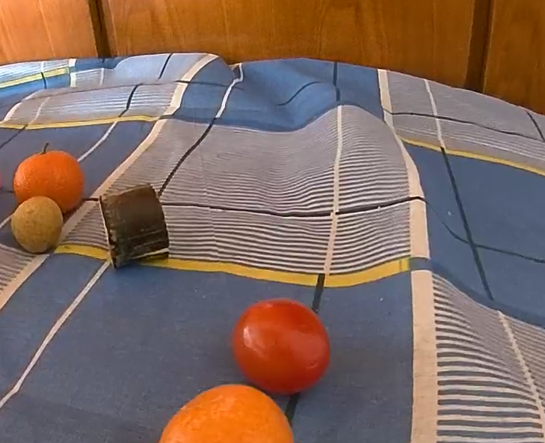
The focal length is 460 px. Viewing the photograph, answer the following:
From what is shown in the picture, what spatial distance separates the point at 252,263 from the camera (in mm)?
191

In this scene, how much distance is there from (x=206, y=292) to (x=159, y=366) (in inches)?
1.58

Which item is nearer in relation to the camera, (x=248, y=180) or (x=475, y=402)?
(x=475, y=402)

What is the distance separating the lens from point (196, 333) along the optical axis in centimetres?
15.6

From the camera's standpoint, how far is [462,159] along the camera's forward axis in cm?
28.5

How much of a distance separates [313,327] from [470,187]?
0.171 m

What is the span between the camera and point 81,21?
0.450m

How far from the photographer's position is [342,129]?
10.63 inches

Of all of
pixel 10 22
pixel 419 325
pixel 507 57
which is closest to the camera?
pixel 419 325

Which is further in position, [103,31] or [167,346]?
[103,31]

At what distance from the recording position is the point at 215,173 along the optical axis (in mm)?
260

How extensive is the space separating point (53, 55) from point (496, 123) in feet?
1.502

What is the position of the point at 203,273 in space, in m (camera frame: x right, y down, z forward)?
(-0.028, 0.021, 0.185)

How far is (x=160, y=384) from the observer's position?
135mm

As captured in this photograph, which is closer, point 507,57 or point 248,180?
point 248,180

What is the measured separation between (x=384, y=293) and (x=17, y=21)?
51.7cm

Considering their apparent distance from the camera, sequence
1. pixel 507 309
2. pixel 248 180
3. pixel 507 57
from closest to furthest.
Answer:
pixel 507 309 < pixel 248 180 < pixel 507 57

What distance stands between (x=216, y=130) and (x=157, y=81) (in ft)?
0.350

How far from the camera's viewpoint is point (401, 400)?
4.93 inches

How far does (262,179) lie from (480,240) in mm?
118

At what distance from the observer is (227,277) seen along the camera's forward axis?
18.2 centimetres

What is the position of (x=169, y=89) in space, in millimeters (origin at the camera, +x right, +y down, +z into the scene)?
(-78, -108, 350)

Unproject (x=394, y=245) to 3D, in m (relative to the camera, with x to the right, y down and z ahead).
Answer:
(0.048, 0.008, 0.179)
